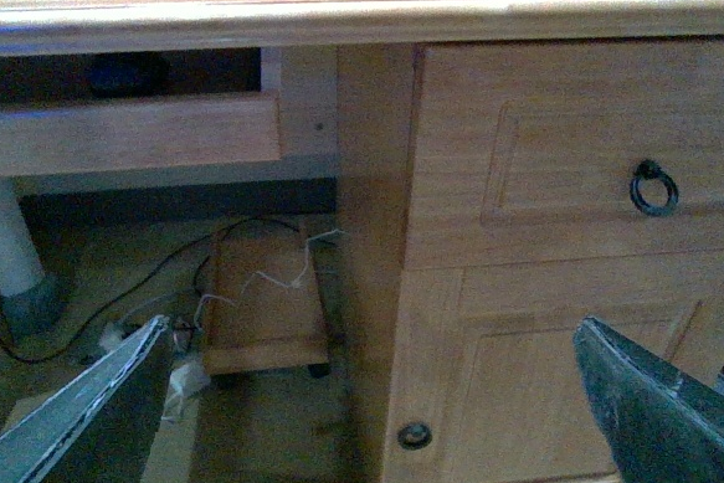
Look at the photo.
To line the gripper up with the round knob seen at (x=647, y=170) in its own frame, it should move 243mm to the right and 87mm down.
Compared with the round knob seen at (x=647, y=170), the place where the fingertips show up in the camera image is lower.
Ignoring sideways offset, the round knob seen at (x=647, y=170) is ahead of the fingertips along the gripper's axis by 284mm.
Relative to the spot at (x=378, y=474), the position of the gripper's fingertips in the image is higher.
